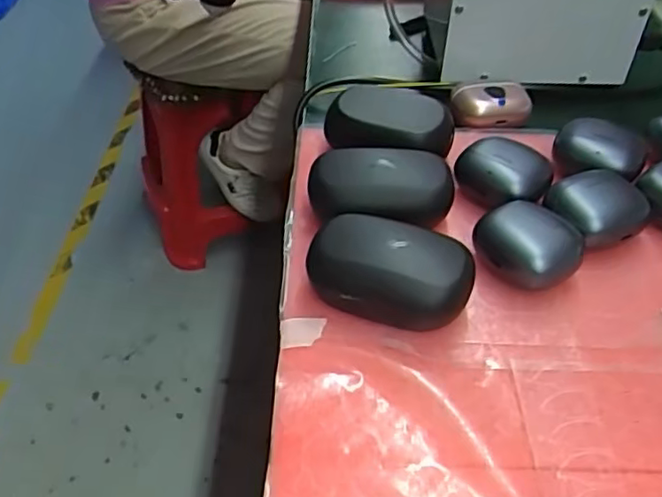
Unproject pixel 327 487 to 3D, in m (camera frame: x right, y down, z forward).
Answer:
(-0.001, 0.104, 0.274)

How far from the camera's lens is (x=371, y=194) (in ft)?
1.221

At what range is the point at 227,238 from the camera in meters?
1.316

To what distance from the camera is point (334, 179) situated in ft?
1.227

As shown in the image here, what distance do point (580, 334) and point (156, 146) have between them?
110.2 centimetres

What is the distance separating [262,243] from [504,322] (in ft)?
3.215

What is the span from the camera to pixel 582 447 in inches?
11.29

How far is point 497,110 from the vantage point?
1.531 feet

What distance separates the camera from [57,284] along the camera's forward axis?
1338 millimetres

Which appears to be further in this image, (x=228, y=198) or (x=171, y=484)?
(x=228, y=198)

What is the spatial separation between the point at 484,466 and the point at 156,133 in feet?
3.628

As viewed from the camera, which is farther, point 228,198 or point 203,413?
point 228,198

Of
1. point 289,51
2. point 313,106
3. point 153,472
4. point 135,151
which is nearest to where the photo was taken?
point 313,106

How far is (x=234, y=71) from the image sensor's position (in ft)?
3.344

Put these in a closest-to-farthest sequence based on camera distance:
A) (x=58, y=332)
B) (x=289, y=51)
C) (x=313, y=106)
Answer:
1. (x=313, y=106)
2. (x=289, y=51)
3. (x=58, y=332)

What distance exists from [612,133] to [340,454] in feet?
0.908

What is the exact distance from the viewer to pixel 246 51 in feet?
3.196

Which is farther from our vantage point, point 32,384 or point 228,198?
point 228,198

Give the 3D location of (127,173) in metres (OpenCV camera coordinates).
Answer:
(-0.512, -0.188, 1.583)

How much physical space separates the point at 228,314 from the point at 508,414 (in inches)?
38.42

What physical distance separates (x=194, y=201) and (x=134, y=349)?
320 millimetres

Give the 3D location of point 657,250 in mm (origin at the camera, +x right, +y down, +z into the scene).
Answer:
(194, 1, 377)

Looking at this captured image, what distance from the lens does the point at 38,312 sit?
1.293 metres
